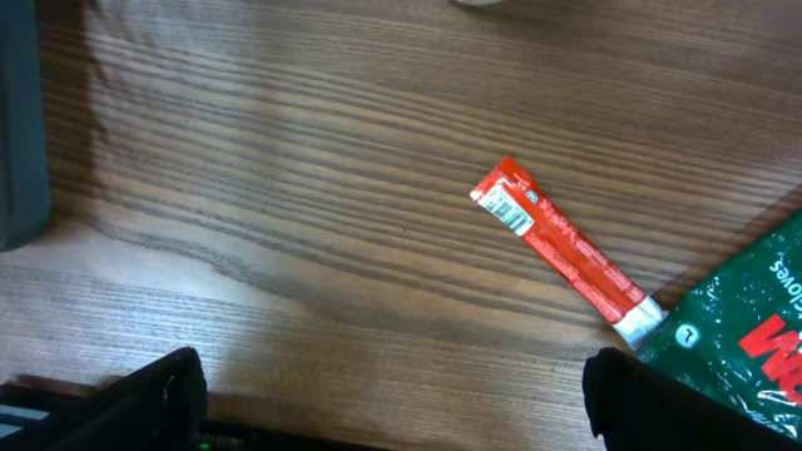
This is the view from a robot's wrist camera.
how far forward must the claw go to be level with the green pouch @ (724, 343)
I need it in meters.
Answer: I'd say 0.121 m.
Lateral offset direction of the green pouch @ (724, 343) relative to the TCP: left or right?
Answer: Right, as far as I can tell.
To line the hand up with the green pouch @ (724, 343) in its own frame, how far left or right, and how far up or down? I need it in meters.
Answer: Shift 0.200 m right and 0.102 m down.
